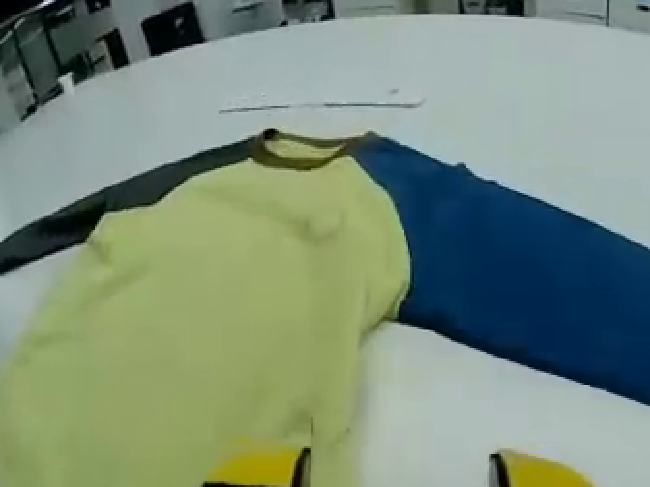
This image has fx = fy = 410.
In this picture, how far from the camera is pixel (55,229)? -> 41.9cm
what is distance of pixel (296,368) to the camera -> 21.2cm
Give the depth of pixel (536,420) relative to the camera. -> 16.0cm
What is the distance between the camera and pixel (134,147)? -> 55.6cm
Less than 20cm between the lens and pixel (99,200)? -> no
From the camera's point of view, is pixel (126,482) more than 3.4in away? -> yes
